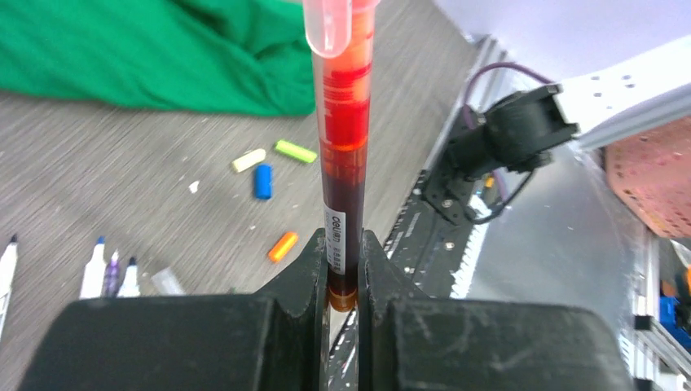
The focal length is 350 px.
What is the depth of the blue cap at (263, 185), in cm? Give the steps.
True size: about 3.3 cm
Edge pixels: (263, 164), (263, 199)
Size in pixels = 199 - 164 = 35 px
Depth = focal length * true size / size in pixels = 350 * 3.3 / 35 = 33.0 cm
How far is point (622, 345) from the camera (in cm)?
57.9
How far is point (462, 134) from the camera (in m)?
0.474
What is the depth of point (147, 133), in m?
0.304
